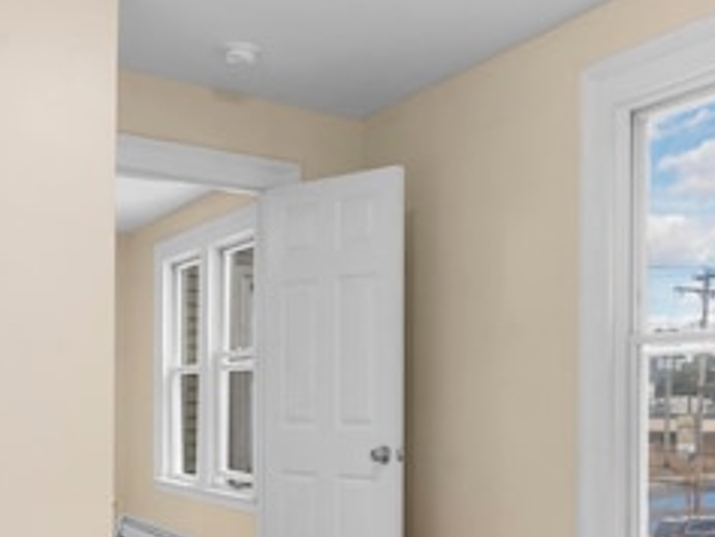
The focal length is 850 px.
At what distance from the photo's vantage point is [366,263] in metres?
3.81

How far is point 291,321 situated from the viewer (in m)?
4.09

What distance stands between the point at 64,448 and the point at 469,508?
1632mm

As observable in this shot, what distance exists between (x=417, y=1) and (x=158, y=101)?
141cm

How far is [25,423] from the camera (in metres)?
2.90

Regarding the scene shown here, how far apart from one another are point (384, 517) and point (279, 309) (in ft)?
3.75

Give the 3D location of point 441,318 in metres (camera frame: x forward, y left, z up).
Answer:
(3.89, -0.40, -0.24)

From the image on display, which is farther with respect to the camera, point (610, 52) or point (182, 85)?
point (182, 85)

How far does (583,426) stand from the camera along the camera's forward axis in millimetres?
3004

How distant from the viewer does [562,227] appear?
324cm

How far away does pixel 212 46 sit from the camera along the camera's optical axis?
3.76 metres

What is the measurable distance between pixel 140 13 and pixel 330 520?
7.00 ft

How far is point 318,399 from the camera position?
3.91 meters

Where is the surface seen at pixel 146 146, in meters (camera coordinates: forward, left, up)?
(4.05, 0.86, 0.49)

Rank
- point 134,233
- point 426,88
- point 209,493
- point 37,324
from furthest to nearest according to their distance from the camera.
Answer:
1. point 134,233
2. point 209,493
3. point 426,88
4. point 37,324

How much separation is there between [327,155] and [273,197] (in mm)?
418

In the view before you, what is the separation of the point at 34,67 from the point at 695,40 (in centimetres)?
211

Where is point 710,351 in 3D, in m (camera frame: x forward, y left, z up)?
(2.67, -1.18, -0.27)

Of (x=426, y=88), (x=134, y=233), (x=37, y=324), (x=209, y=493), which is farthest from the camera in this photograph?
(x=134, y=233)

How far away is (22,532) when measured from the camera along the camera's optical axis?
2847 millimetres

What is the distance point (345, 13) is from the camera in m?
3.37

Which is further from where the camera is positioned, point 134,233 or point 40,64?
point 134,233
